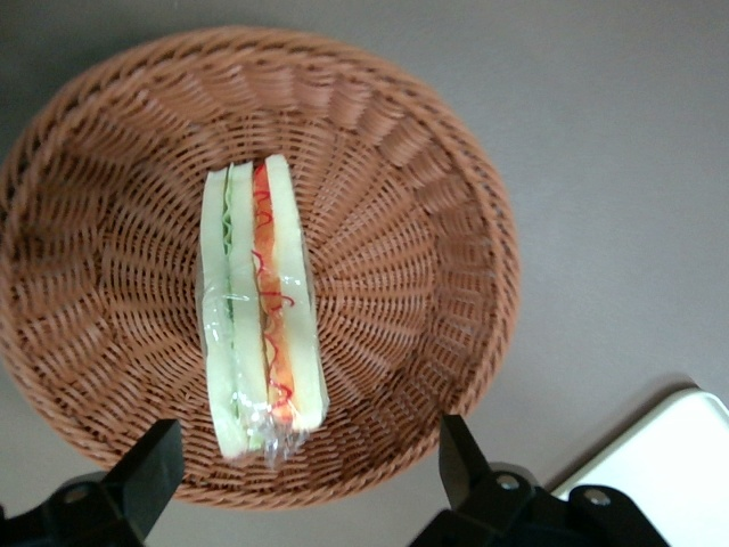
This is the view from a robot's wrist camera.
Prompt: What depth does the camera see pixel <202, 423> at?
Response: 0.309 m

Prompt: Along the viewing direction, how far away is pixel <674, 310>?
Response: 0.365 m

Prompt: Tell me how far it is between pixel <492, 254> and pixel <166, 380>.
Response: 0.230 m

Prompt: Compute the norm of the vector from pixel <74, 339> to pixel <202, 423>.
Response: 0.100 m

